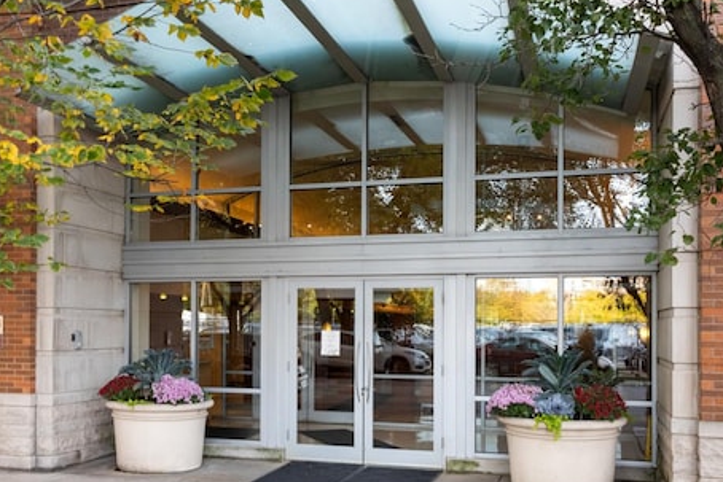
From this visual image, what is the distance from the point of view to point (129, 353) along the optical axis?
1193 cm

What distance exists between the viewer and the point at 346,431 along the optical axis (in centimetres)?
1085

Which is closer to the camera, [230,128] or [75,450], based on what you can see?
[230,128]

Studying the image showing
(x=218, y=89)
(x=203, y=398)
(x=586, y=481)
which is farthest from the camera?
(x=203, y=398)

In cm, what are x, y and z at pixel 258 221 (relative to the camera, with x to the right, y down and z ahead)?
(-133, -25, 1149)

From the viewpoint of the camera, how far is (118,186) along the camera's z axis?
1186cm

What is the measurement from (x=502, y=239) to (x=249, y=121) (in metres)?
3.65

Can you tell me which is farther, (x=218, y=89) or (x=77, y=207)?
(x=77, y=207)

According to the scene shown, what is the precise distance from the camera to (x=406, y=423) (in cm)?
1068

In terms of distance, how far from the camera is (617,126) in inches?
407

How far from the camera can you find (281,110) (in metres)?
11.4

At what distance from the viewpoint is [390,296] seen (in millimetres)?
10824

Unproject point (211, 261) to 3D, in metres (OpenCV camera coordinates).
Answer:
(-1.94, 0.27, 11.46)

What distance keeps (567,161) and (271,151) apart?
3.67 m

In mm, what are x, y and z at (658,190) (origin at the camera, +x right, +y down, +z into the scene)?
(1607, -278, 4900)

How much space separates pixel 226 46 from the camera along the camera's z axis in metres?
9.77

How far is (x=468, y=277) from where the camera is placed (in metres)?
10.6

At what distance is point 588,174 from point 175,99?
16.6 ft

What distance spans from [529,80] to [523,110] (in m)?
5.42

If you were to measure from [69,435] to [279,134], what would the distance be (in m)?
4.47

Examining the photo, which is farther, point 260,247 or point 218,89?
point 260,247

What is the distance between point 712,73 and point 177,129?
558 centimetres

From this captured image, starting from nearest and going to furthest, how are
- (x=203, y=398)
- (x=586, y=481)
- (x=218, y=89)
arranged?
(x=218, y=89), (x=586, y=481), (x=203, y=398)
